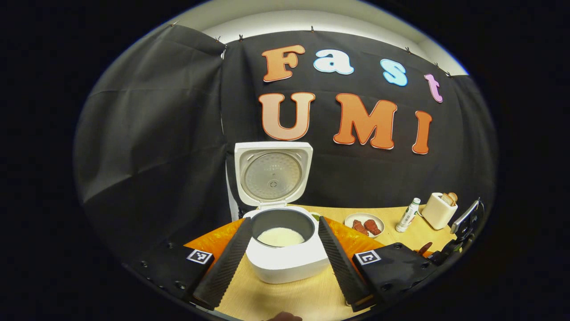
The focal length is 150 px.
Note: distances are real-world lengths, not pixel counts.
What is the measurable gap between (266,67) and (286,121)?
0.445 meters

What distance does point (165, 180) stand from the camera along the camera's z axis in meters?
0.485

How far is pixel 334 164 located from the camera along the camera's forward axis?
72.8 centimetres

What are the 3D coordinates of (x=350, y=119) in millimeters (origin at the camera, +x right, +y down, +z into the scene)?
(331, -250, 634)

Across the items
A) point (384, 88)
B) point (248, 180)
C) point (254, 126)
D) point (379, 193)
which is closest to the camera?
point (248, 180)

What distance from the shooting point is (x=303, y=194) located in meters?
0.825

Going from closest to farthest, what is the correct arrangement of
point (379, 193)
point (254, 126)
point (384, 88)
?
point (384, 88) < point (379, 193) < point (254, 126)

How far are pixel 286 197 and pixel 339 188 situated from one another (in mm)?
394

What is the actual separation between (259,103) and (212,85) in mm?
363

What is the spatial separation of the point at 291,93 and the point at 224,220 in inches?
42.68

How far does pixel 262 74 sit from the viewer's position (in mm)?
729

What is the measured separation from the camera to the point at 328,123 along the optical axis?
26.91 inches

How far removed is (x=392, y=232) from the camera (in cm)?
43.6

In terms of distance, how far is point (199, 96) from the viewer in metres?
0.629

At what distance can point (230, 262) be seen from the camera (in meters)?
0.075

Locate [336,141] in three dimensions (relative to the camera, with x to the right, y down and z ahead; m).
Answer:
(0.263, -0.127, 0.690)

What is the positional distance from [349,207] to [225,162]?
2.954 ft

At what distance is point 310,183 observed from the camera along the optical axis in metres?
0.796

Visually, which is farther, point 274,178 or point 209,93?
point 209,93

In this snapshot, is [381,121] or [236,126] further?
[236,126]

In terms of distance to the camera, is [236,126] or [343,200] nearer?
[343,200]

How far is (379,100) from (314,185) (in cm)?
65.0

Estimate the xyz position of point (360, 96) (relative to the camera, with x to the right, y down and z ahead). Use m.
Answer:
(0.390, -0.387, 0.584)
